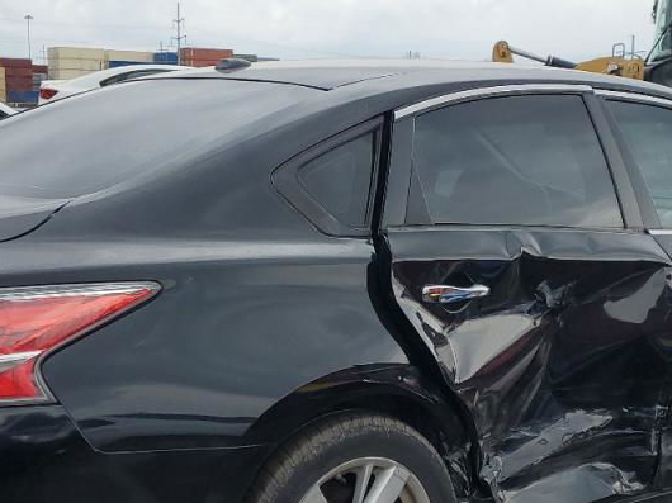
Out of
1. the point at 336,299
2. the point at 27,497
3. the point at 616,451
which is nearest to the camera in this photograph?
the point at 27,497

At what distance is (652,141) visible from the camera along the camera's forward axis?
4.07 m

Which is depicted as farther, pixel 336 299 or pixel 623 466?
pixel 623 466

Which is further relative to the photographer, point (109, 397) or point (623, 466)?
point (623, 466)

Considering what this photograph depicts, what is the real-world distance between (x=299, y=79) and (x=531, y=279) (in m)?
0.86

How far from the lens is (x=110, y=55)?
182 feet

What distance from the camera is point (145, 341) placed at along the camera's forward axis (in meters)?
2.75

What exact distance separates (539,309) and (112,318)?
4.13 ft

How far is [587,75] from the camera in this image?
13.6 feet

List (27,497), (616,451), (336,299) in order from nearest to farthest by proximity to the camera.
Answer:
(27,497)
(336,299)
(616,451)

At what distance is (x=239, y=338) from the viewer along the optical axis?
2.87 meters

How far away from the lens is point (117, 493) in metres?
2.70

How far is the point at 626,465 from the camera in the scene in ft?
12.3

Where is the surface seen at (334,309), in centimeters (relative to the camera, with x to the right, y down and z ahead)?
(0, 14, 306)

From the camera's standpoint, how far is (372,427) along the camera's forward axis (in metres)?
3.07

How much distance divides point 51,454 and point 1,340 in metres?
0.25

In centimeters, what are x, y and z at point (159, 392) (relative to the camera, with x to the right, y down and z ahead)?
(-37, 29, 274)

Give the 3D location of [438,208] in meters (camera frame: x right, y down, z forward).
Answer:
(0.27, -0.11, 3.43)

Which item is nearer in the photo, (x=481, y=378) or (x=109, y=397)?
(x=109, y=397)

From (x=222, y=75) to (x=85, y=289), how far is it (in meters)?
1.40

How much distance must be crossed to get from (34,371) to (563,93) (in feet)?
6.38

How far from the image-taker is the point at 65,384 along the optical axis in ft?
8.72

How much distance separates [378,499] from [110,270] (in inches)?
33.6
